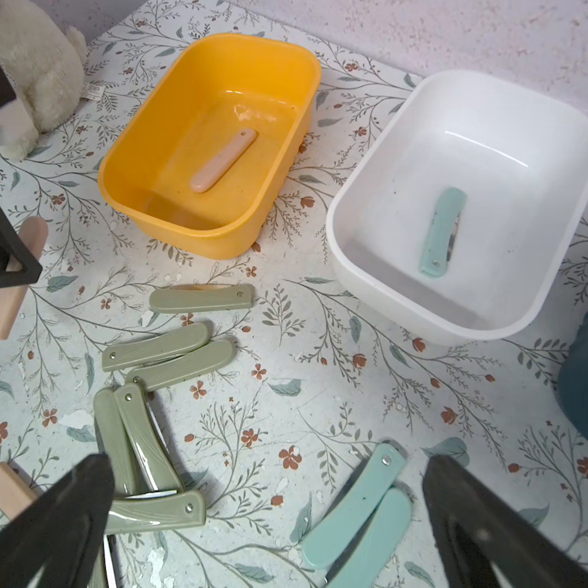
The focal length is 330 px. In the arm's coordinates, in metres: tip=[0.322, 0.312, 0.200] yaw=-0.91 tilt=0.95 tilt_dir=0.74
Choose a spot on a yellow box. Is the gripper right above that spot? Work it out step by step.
Yellow box: at (241, 80)
Going straight down, the gripper lands at: (295, 474)
Offset right in the image: about -0.053 m
Offset up in the image: about 0.407 m
Image right, in the arm's axes = (cos(yaw), sin(yaw)) = (cos(-0.91), sin(-0.91)) = (0.614, -0.790)
Image up, in the arm's axes = (-sin(yaw), cos(yaw)) = (0.790, 0.614)
Move = offset right * image right + offset up * image up = -0.053 * (0.614, -0.790) + 0.407 * (0.790, 0.614) = (0.289, 0.292) m
Target = tip + move = (0.322, 0.312) + (0.289, 0.292) = (0.611, 0.604) m
Distance to move = sqrt(0.289^2 + 0.292^2) = 0.411 m
Lined up (within 0.02 m)? 0.411 >= 0.02, so no
